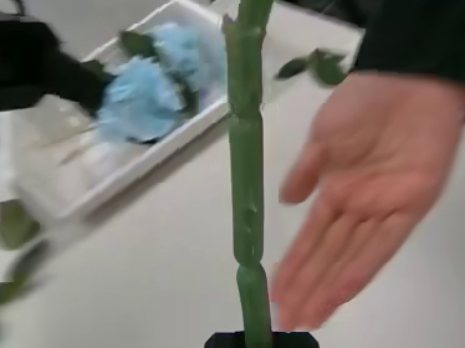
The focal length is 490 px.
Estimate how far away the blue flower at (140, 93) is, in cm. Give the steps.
Physical span ≈ 12.5 cm
Endpoints: (140, 59), (140, 142)
Span in pixels = 142 - 59 = 83 px
Depth = focal length × physical span / span in pixels = 490 × 12.5 / 83 = 73.8 cm
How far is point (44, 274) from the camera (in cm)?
65.0
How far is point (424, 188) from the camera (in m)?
0.254
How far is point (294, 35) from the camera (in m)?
0.854
